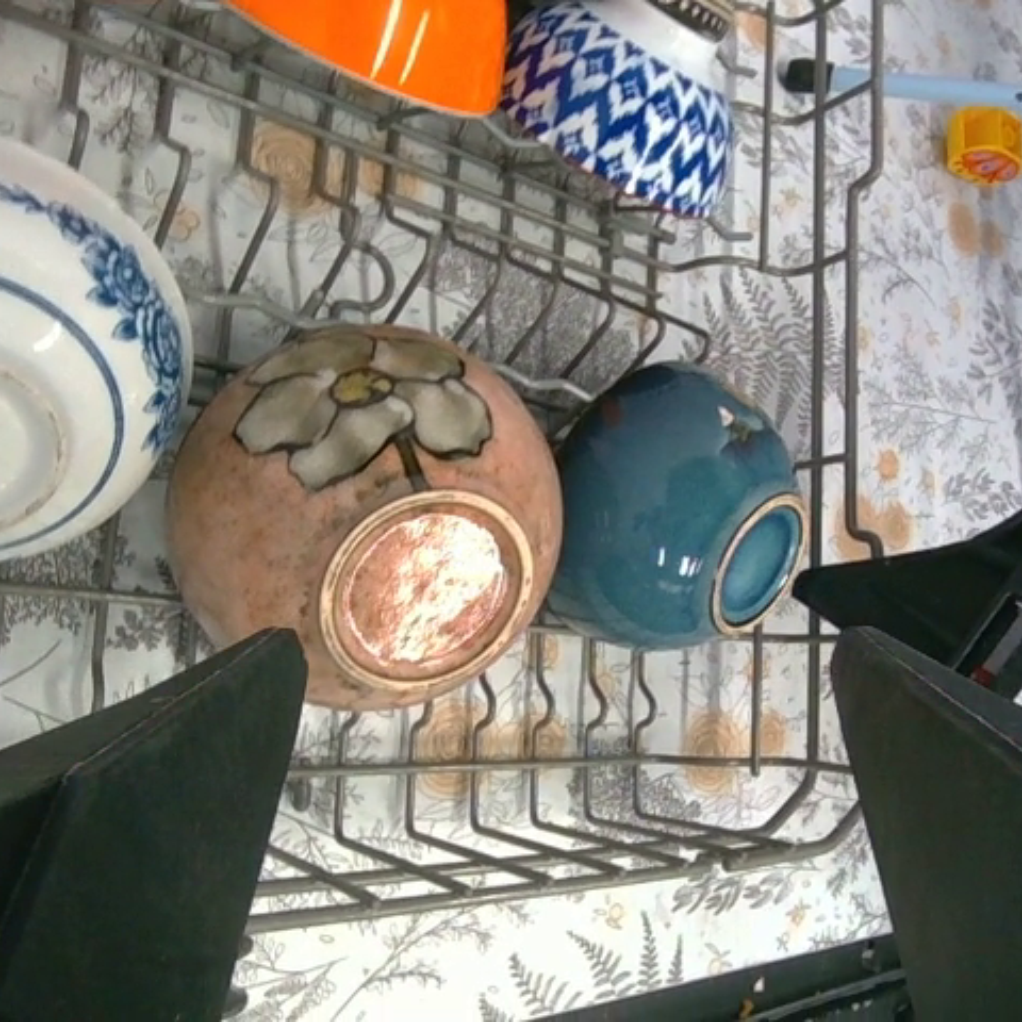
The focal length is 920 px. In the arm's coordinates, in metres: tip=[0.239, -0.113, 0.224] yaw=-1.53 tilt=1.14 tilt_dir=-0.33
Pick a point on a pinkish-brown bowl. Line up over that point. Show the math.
Pinkish-brown bowl: pixel (365, 501)
Going straight down, the gripper lands at: (200, 642)
Gap right in the picture ≈ 0.014 m
Gap up in the picture ≈ 0.037 m
Picture right, in the arm's axes = (cos(yaw), sin(yaw)) = (cos(-1.53), sin(-1.53)) = (0.041, -0.999)
Picture up, in the arm's axes = (-sin(yaw), cos(yaw)) = (0.999, 0.041)
Move = gap right · picture right + gap up · picture up = 0.014 · (0.041, -0.999) + 0.037 · (0.999, 0.041) = (0.038, -0.012) m
New position = tip + move = (0.239, -0.113) + (0.038, -0.012) = (0.277, -0.125) m
Distance to move = √(0.038² + (-0.012)²) = 0.040 m
Lined up to begin with (within 0.02 m)? 0.040 ≥ 0.02, so no
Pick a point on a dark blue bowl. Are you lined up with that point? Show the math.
Dark blue bowl: pixel (684, 512)
Going straight down, the gripper lands at: (200, 642)
Gap right in the picture ≈ 0.139 m
Gap up in the picture ≈ 0.046 m
Picture right, in the arm's axes = (cos(yaw), sin(yaw)) = (cos(-1.53), sin(-1.53)) = (0.041, -0.999)
Picture up, in the arm's axes = (-sin(yaw), cos(yaw)) = (0.999, 0.041)
Move = gap right · picture right + gap up · picture up = 0.139 · (0.041, -0.999) + 0.046 · (0.999, 0.041) = (0.052, -0.137) m
New position = tip + move = (0.239, -0.113) + (0.052, -0.137) = (0.291, -0.250) m
Distance to move = √(0.052² + (-0.137)²) = 0.147 m
Lined up (within 0.02 m)? 0.147 ≥ 0.02, so no
